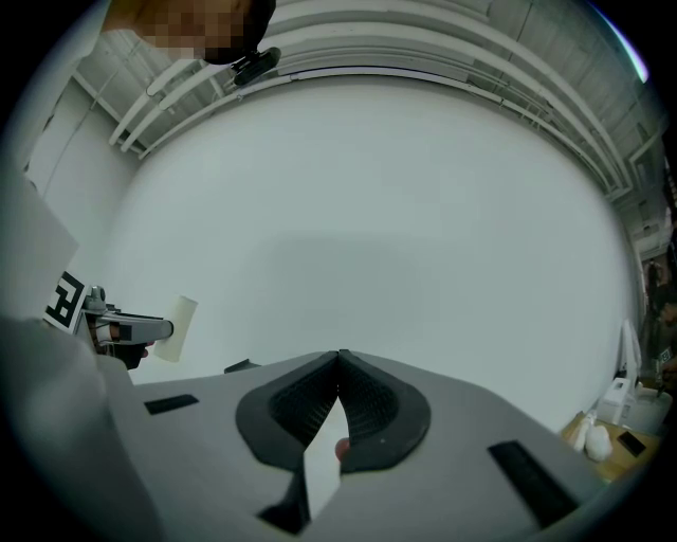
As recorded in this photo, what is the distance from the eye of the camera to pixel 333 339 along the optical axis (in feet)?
1.030

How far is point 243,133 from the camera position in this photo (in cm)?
54.0

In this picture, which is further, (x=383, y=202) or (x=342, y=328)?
(x=383, y=202)

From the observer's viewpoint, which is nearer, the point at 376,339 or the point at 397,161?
the point at 376,339

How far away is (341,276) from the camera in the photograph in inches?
13.42

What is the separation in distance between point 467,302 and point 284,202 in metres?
0.516

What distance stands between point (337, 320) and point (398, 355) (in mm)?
145

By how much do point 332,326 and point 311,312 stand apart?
5.3 centimetres

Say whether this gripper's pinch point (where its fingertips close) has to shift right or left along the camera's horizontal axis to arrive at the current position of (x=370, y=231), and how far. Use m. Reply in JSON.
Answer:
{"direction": "right", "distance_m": 0.077}

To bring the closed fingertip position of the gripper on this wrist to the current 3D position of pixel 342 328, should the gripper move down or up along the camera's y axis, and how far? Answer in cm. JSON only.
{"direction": "down", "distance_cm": 7.0}

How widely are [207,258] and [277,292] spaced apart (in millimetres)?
266

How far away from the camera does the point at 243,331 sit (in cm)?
33.6

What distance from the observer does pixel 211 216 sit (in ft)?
1.409

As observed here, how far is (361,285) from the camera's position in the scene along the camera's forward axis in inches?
13.10

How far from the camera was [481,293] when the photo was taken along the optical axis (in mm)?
301

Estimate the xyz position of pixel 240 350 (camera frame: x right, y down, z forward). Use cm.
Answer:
(-24.2, 19.9, 32.6)

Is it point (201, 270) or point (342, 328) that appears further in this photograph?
point (201, 270)

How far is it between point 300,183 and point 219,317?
0.423m

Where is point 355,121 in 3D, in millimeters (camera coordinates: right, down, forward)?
(58, -555, 473)

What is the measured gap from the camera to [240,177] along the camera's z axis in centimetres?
45.4

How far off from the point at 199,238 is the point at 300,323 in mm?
440

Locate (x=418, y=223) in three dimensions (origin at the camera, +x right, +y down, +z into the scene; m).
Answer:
(0.186, -0.107, 0.352)

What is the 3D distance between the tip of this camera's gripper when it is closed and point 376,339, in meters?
0.233

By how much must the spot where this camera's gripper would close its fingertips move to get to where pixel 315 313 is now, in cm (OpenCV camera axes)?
(-4.5, 4.2, 22.3)

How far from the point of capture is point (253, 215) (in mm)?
404
